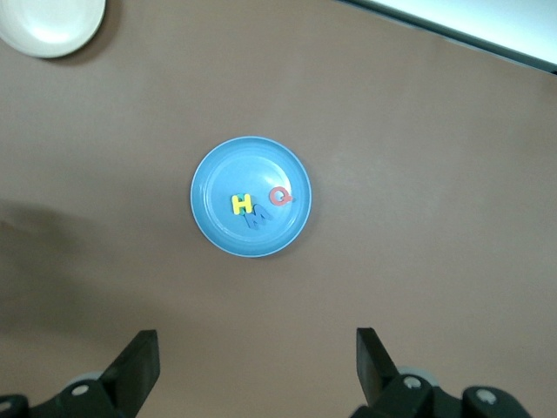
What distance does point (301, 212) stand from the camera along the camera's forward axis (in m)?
0.56

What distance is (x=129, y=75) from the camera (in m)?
0.57

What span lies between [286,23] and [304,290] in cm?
45.1

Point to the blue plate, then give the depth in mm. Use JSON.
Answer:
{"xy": [218, 165], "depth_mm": 562}

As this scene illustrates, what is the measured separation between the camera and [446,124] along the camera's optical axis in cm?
56.0

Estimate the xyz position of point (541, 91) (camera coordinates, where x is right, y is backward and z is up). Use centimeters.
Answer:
(43.3, -55.3, 19.7)

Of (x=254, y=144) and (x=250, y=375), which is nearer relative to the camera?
(x=254, y=144)

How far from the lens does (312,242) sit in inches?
22.75

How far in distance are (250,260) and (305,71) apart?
1.091 ft

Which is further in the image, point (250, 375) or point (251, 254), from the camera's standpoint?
point (250, 375)

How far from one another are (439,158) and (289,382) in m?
0.47

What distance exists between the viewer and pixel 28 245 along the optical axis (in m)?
0.59

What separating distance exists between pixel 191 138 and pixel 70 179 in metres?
0.23

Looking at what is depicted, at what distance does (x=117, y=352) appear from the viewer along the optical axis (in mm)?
598

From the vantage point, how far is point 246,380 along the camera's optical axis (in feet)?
1.95

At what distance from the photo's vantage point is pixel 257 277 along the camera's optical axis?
58.4 centimetres

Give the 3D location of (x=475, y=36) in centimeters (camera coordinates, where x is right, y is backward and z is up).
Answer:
(31.9, -54.5, 28.5)
